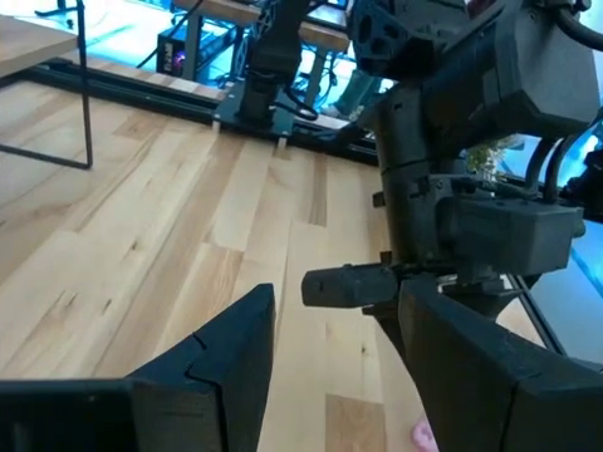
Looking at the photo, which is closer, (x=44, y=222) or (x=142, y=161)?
(x=44, y=222)

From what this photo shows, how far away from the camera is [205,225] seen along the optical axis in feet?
1.451

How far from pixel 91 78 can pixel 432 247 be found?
644 mm

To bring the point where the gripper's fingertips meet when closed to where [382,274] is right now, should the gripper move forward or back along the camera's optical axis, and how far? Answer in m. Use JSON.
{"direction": "forward", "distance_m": 0.105}

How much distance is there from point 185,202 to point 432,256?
31.5cm

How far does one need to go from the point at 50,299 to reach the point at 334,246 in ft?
0.925

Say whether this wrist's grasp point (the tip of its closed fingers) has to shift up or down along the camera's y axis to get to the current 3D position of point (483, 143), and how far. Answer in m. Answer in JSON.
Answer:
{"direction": "up", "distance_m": 0.064}

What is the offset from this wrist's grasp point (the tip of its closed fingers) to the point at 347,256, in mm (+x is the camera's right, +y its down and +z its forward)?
(42, 14, 348)

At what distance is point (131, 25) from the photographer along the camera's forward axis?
3.661m

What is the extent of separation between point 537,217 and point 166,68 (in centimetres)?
260.5

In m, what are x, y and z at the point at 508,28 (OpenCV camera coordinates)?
(0.092, -0.088, 0.181)

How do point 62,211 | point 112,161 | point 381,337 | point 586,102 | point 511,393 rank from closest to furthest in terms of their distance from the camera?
point 511,393 < point 586,102 < point 381,337 < point 62,211 < point 112,161

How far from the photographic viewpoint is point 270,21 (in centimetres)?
54.7

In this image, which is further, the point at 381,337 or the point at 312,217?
the point at 312,217

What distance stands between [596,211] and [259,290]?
2.662 feet

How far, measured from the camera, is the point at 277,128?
65.5 cm

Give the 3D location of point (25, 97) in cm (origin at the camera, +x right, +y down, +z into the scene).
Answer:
(-39.8, -18.6, 58.1)

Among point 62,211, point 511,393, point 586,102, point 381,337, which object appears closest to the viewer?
point 511,393

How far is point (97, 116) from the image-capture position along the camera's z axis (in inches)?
23.19

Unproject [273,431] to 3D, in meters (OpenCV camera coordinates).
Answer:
(-0.019, 0.140, 0.274)

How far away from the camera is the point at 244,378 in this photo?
0.072 m

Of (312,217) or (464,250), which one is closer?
(464,250)

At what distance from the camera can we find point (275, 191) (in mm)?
537

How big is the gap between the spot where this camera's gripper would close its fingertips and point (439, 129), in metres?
0.157

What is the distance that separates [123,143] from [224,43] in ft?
7.017

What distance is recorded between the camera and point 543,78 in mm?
182

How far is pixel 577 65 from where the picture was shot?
0.191 metres
